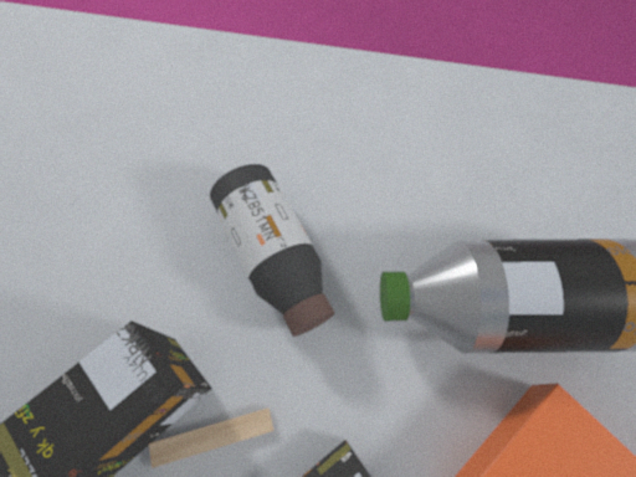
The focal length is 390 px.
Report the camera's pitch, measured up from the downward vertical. About 23°
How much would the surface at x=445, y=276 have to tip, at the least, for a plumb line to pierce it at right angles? About 37°
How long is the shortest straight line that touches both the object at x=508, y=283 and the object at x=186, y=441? About 8.9 centimetres
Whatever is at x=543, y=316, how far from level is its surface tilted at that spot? About 33°
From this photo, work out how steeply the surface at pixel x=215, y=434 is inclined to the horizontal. About 0°
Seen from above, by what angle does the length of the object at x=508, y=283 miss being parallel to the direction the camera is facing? About 90°
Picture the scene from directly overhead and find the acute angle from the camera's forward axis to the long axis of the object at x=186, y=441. About 75°
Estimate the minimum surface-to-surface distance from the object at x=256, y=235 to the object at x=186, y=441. About 4.6 centimetres
